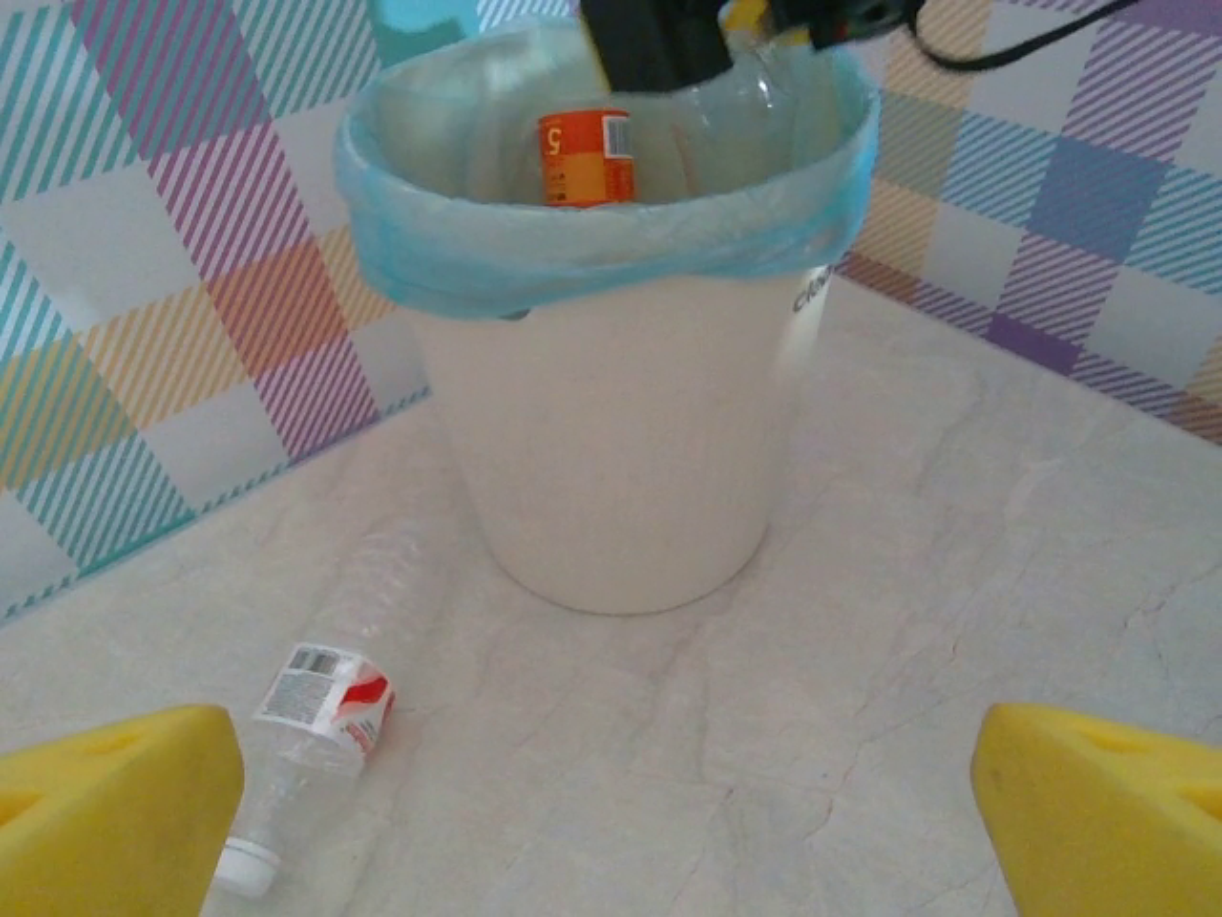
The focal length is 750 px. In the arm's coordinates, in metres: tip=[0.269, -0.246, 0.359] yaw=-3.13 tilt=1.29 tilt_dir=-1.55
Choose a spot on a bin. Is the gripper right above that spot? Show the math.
Bin: pixel (611, 459)
Going straight down, the gripper lands: below the image
Gap right in the image ≈ -0.002 m
Gap up in the image ≈ 0.239 m
Image right, in the arm's axes = (cos(yaw), sin(yaw)) = (cos(-3.13), sin(-3.13)) = (-1.000, -0.012)
Image up, in the arm's axes = (-sin(yaw), cos(yaw)) = (0.012, -1.000)
Move = gap right · image right + gap up · image up = -0.002 · (-1.000, -0.012) + 0.239 · (0.012, -1.000) = (0.005, -0.239) m
Target = tip + move = (0.269, -0.246) + (0.005, -0.239) = (0.274, -0.485) m
Distance to move = √(0.005² + (-0.239)²) = 0.239 m
Lined up (within 0.02 m)? 0.239 ≥ 0.02, so no
